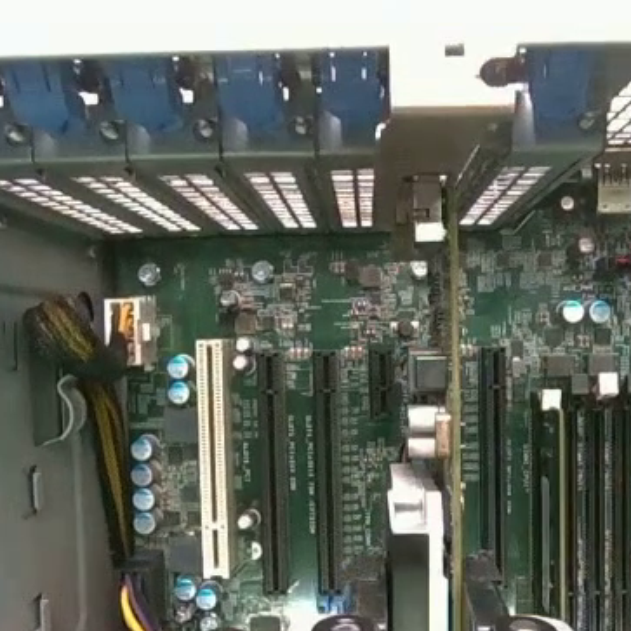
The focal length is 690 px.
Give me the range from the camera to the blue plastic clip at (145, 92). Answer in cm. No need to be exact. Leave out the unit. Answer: 13
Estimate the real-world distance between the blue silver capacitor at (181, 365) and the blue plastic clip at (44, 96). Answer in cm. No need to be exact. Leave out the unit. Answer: 13
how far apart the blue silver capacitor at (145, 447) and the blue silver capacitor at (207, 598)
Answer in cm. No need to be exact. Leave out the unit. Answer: 6
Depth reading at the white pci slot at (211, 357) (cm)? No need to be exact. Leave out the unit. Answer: 24
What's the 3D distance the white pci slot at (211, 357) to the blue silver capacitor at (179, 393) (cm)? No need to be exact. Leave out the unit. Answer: 2
